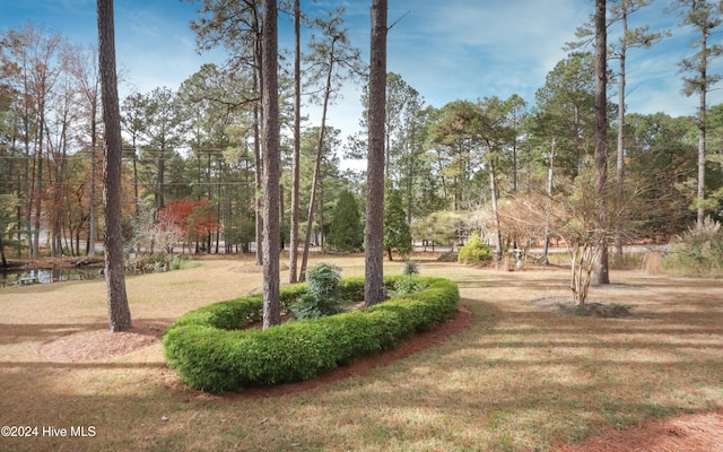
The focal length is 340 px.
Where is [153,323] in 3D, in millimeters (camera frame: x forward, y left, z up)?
(6770, 4156, -1949)

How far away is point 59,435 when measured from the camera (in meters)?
3.06

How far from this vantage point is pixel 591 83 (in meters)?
19.7

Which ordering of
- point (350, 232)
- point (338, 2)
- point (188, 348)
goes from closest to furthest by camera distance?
point (188, 348) < point (338, 2) < point (350, 232)

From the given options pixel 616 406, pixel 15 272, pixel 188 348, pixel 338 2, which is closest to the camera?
pixel 616 406

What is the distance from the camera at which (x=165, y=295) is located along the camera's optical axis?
31.8 feet

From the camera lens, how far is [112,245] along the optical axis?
19.3 feet

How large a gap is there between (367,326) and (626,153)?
685 inches

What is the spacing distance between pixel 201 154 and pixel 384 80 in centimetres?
2376

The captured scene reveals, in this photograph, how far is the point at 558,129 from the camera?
1817cm

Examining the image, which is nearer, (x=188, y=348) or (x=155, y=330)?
(x=188, y=348)

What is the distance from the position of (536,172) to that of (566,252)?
254 inches

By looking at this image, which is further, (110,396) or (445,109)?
(445,109)

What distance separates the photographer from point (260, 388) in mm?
3961

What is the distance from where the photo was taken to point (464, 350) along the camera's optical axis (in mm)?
4945

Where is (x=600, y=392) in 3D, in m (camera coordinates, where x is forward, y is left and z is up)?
(3.59, -2.53, -1.76)

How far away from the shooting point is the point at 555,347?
16.4 feet

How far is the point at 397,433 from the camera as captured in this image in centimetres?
290

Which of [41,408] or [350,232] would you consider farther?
[350,232]

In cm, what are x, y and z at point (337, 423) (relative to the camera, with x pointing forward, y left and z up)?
(310, 22, -180)

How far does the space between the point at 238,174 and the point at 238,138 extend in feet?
49.4

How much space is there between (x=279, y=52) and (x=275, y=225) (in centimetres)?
758

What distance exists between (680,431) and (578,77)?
21.6 metres
